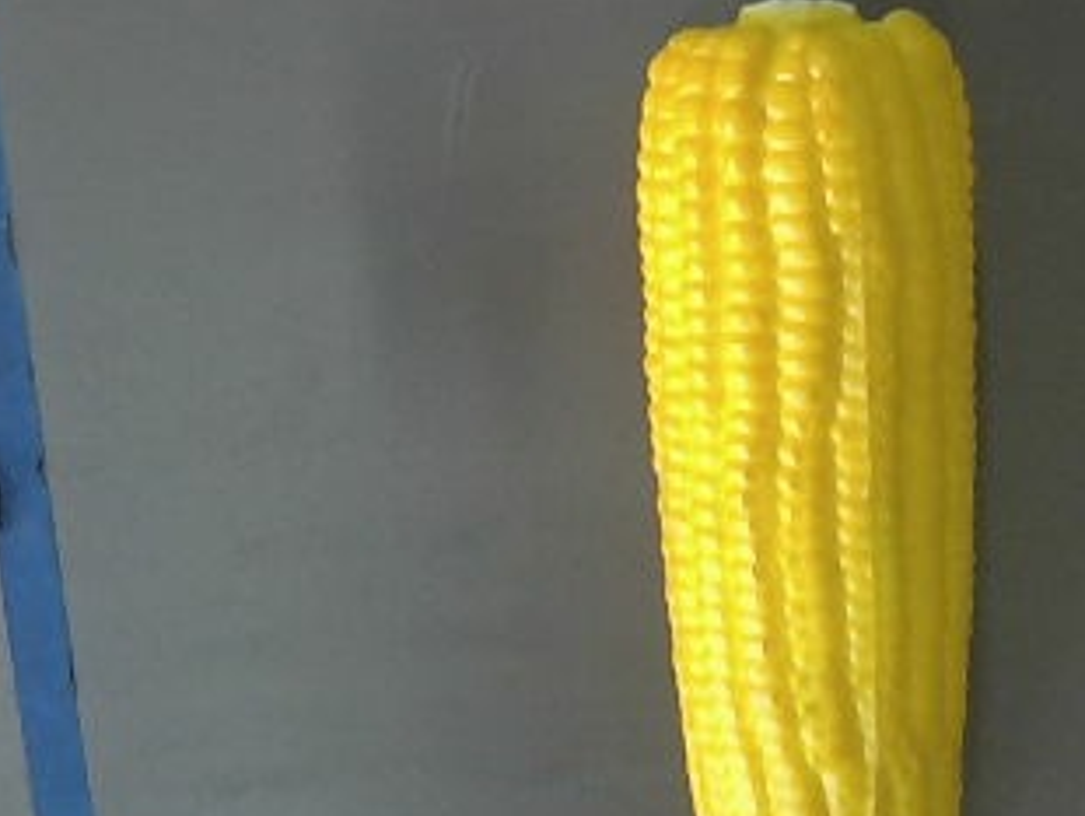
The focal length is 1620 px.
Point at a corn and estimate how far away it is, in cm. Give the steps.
Position in the image: (803, 173)
Endpoints: (665, 567), (970, 559)
Size in pixels = √((970 - 665)² + (567 - 559)²) = 305 px
Physical size ≈ 4.7 cm
Distance from the camera = focal length · physical size / size in pixels = 1620 · 4.7 / 305 = 25.0 cm
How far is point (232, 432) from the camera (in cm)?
27.6
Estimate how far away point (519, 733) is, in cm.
28.4
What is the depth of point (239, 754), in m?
0.282
